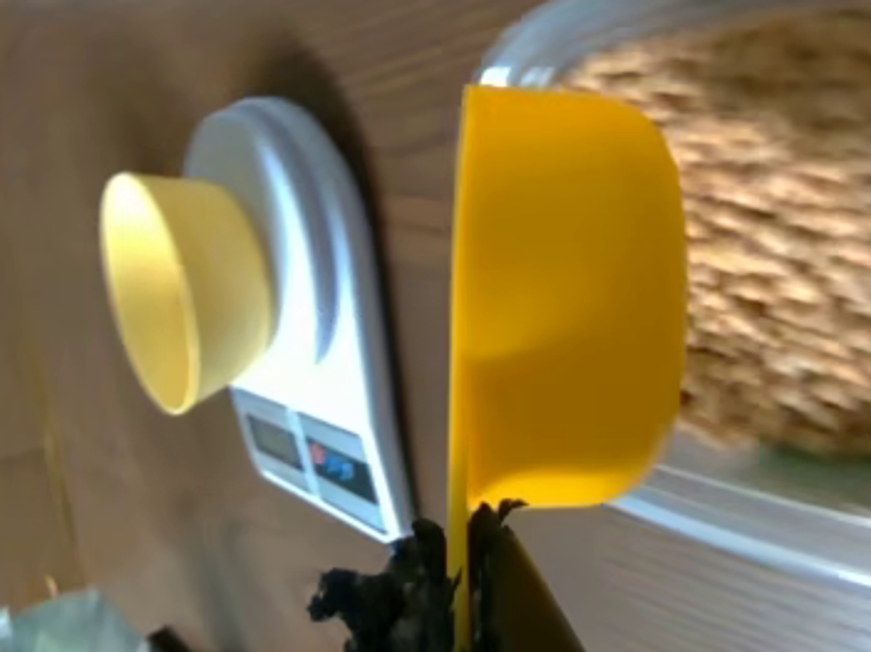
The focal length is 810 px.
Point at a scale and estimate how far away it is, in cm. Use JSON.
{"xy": [311, 392], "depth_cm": 40.7}
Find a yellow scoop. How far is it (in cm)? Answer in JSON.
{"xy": [571, 214], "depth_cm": 10.6}
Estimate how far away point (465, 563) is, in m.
0.087
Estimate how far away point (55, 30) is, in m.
0.696
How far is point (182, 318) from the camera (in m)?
0.440
